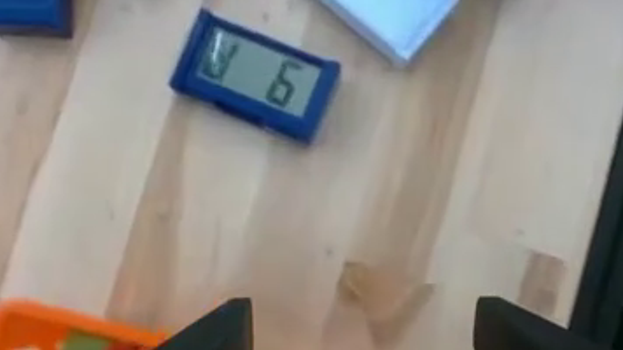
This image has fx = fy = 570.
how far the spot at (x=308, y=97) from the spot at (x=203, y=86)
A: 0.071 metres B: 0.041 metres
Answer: B
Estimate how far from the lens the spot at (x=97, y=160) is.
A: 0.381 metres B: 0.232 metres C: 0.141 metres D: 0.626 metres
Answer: B
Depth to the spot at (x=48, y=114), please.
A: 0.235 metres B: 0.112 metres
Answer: A
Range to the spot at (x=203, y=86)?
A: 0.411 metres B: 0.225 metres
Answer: B
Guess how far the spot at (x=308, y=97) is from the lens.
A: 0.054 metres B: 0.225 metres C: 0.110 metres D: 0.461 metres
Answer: B
